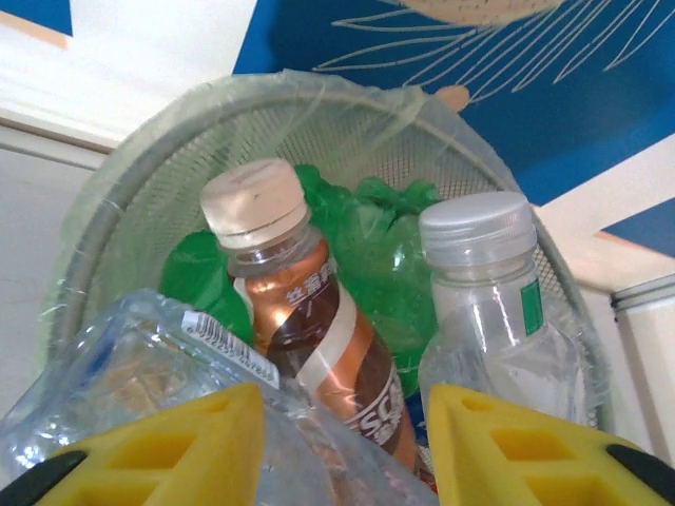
Query: Is the surface at (x=529, y=356) nearer the camera than the surface at (x=44, y=21), or is it the reverse? Answer in a sentence.
Result: The surface at (x=529, y=356) is closer to the camera.
Query: Of the surface at (x=478, y=267) and the surface at (x=613, y=207), which one is farther from the camera? Answer in a sentence.
Result: The surface at (x=613, y=207) is further.
Query: What is the depth value of the brown-labelled bottle located at (x=322, y=342)? Answer in a sentence.
Result: The brown-labelled bottle located at (x=322, y=342) sits about 145 mm away.
Query: Checking: how far is the brown-labelled bottle located at (x=322, y=342) from the surface at (x=613, y=207)? Tell me briefly.
Result: Best guess: 547 mm.
